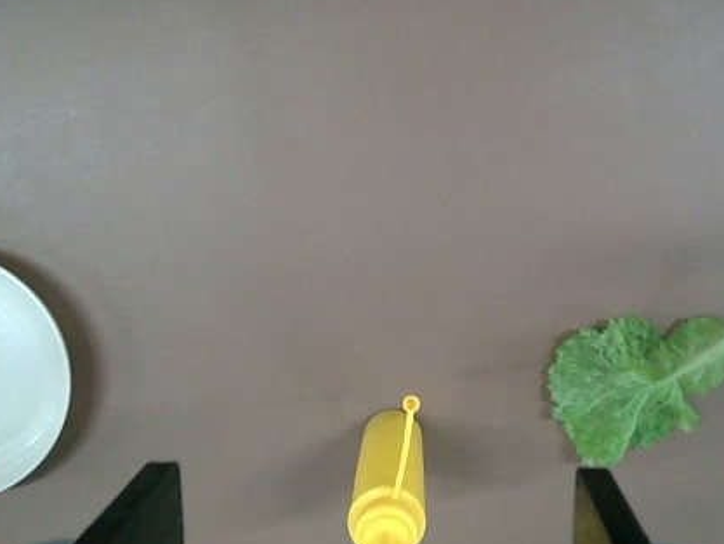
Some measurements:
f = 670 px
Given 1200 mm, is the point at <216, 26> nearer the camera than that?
Yes.
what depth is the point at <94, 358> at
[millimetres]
560 mm or so.
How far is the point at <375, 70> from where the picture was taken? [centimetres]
About 51.3 cm.
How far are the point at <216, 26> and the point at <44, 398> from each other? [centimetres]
roughly 31.9 cm
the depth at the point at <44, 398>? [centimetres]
Approximately 55.5 cm.
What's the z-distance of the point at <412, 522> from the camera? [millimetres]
411 mm, roughly.
